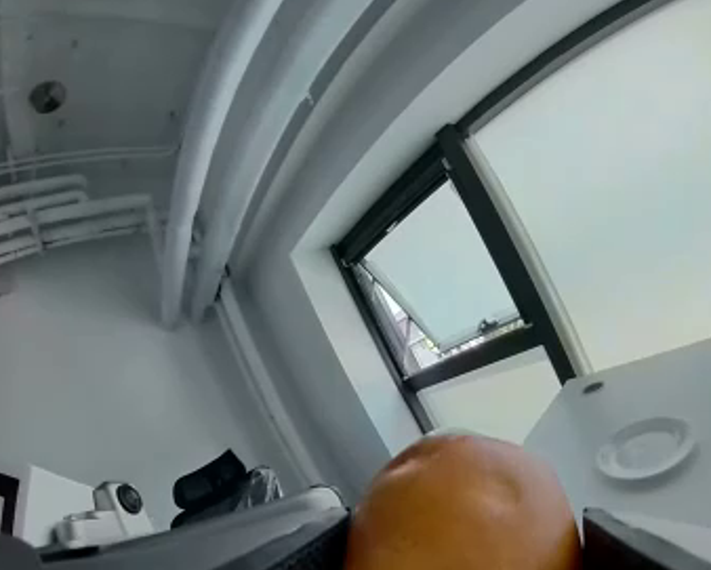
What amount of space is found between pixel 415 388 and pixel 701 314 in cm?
133.5

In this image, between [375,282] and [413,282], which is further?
[375,282]

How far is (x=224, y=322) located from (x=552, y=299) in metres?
1.878

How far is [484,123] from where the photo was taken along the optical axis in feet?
3.626

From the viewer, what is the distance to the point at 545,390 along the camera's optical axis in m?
1.071

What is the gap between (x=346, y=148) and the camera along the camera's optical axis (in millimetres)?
1237

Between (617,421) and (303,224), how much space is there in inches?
56.44

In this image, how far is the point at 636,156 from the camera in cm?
71.8

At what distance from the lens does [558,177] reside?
93.0 centimetres

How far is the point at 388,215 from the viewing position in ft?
4.911

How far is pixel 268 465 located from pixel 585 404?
2.074 m

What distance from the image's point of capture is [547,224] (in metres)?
0.987

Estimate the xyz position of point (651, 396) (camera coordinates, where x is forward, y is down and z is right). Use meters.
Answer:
(0.375, 0.181, 0.514)

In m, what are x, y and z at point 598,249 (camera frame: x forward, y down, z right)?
(0.856, -0.156, 0.779)

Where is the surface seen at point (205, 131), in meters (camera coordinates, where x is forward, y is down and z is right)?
(1.020, -0.489, -0.490)

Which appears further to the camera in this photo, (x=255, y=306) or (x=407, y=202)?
(x=255, y=306)

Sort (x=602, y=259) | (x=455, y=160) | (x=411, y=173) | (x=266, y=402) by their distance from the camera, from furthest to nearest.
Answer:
(x=266, y=402)
(x=411, y=173)
(x=455, y=160)
(x=602, y=259)

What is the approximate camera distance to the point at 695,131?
56.5 cm

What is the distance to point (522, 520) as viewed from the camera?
0.060m

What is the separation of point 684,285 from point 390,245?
4.318 ft

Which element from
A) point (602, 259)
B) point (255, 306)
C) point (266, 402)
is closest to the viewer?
point (602, 259)

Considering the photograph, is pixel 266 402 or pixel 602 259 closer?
pixel 602 259

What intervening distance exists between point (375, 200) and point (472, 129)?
1.841 ft
